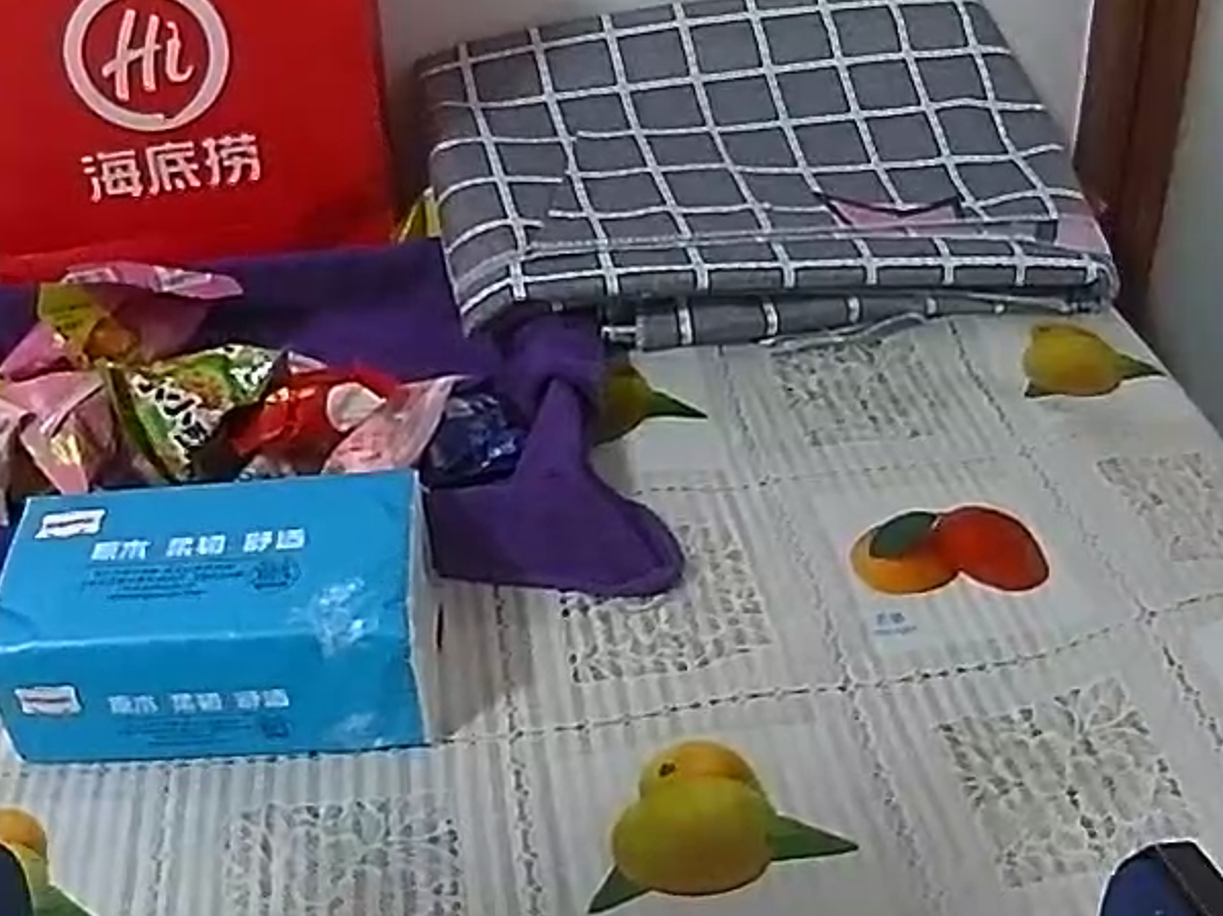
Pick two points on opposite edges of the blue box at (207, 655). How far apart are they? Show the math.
True size ~ 9.7 cm
Endpoints: (195, 488), (215, 755)
Size in pixels = sqrt((215 - 195)**2 + (755 - 488)**2) = 268 px
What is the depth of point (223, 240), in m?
0.645
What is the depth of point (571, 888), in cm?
38.4
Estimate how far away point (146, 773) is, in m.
0.426
